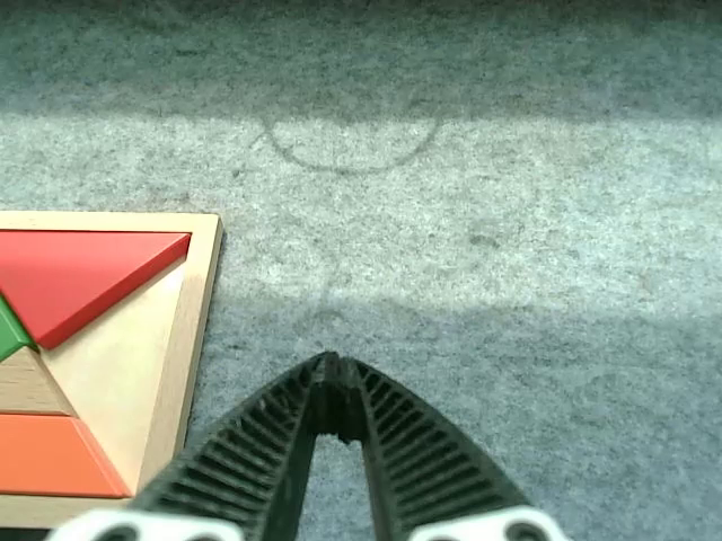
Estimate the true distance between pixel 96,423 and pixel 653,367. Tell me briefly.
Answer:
Around 0.206 m.
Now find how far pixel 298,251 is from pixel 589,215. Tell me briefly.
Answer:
0.129 m or so.
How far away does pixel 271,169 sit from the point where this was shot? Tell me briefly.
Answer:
Roughly 0.240 m from the viewpoint.
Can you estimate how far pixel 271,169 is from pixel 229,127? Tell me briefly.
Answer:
~0.035 m
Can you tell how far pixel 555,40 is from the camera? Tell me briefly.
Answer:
Maybe 0.283 m.
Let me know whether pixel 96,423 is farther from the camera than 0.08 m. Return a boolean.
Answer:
True
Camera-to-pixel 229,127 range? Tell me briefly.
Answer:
Maybe 0.253 m.
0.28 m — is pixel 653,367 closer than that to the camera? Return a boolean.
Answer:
True
